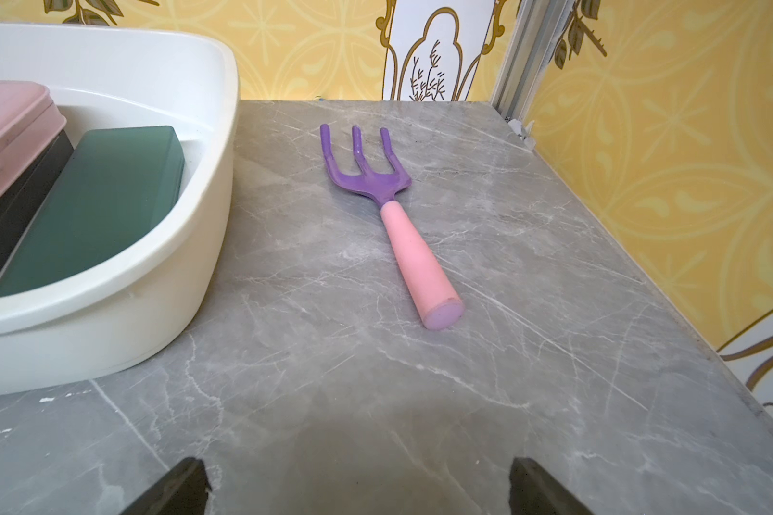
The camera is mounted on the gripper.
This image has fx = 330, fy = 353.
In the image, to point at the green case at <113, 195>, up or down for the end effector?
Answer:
Up.
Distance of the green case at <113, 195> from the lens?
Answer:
Roughly 21.7 centimeters.
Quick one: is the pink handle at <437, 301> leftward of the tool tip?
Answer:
No.
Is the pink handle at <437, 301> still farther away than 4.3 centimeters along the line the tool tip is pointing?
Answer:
Yes.
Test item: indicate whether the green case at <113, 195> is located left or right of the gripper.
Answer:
Left.
